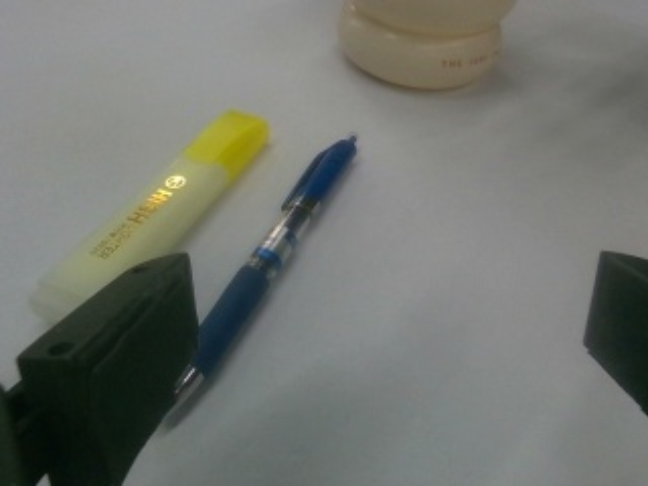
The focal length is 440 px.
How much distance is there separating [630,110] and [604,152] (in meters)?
0.060

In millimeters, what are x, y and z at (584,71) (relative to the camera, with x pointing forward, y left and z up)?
(291, -179, 118)

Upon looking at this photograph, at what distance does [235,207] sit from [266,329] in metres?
0.060

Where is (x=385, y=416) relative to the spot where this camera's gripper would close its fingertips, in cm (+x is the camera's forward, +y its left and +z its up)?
(2.0, -0.3, -4.5)

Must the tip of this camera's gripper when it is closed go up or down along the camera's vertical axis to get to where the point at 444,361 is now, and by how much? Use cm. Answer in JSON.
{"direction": "down", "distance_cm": 3.2}

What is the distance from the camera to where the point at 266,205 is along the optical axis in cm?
19.0

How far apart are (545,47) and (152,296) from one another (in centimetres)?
34.2

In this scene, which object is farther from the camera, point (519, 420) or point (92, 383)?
point (519, 420)

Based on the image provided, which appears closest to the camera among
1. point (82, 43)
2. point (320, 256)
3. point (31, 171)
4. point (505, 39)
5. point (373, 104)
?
point (320, 256)

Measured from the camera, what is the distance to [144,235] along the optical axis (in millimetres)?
158

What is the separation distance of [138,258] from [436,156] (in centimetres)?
14.5

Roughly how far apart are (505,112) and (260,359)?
0.201 metres

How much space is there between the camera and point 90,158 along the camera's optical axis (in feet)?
0.671

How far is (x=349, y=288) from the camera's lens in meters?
0.163

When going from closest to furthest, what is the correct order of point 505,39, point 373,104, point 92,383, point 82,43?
point 92,383 → point 373,104 → point 82,43 → point 505,39

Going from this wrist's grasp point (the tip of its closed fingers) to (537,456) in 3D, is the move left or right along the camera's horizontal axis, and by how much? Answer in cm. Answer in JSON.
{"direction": "right", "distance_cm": 4.7}

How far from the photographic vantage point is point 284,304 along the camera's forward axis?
157mm

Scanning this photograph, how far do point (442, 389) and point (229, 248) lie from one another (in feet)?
0.306

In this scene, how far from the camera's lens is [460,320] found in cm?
15.6

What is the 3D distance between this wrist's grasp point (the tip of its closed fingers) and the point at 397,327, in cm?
4.7

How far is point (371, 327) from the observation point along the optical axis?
153 mm

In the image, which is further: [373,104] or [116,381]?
[373,104]

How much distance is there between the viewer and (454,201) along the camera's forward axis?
0.648 feet

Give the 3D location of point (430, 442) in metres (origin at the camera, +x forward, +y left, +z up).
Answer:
(0.128, -0.032, -0.059)

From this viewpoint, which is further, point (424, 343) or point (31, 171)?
point (31, 171)

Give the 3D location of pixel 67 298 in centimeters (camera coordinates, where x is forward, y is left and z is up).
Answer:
(13.9, 7.8, -1.7)

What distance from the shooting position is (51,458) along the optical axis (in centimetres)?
5.8
